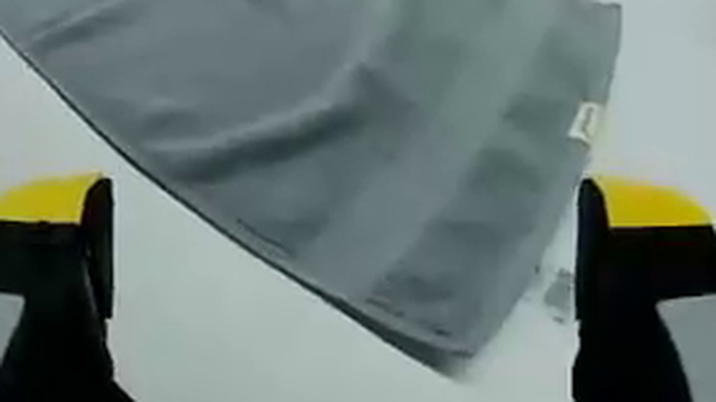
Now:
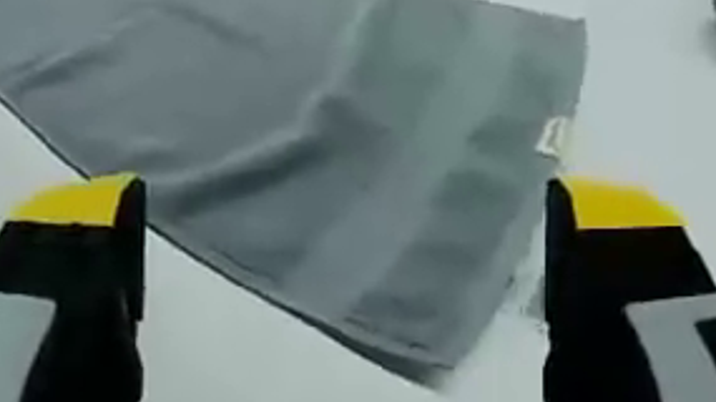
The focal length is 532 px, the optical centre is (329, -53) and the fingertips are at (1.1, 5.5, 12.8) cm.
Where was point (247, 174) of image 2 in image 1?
[275, 141]
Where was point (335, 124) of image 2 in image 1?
[368, 94]
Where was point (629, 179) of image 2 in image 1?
[661, 178]
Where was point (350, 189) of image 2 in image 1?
[376, 162]
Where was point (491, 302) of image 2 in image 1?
[515, 290]
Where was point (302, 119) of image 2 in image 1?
[333, 88]
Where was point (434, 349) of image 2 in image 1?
[457, 336]
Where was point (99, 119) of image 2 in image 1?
[120, 78]
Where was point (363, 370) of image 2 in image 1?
[381, 353]
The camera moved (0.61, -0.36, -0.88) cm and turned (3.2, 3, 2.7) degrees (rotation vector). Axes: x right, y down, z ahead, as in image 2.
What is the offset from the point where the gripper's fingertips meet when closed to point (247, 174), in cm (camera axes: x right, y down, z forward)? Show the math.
Match in image 1: (275, 141)
Lens distortion: too large to triangulate
Depth ≈ 28.2 cm
Right of the camera ≈ -4.7 cm
Down from the camera ≈ 13.0 cm
Offset = (right, down, depth) − fingertips = (-4.7, 13.0, 28.2) − (1.1, 5.5, 12.8) = (-5.8, 7.5, 15.4) cm
If I closed now, would that point be between the fingertips? no
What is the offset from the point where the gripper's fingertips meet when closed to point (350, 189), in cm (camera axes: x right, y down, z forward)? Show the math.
Match in image 1: (376, 162)
Lens distortion: too large to triangulate
Depth ≈ 27.3 cm
Right of the camera ≈ 1.2 cm
Down from the camera ≈ 13.4 cm
Offset = (right, down, depth) − fingertips = (1.2, 13.4, 27.3) − (1.1, 5.5, 12.8) = (0.1, 7.9, 14.5) cm
If I closed now, would that point be between the fingertips? no
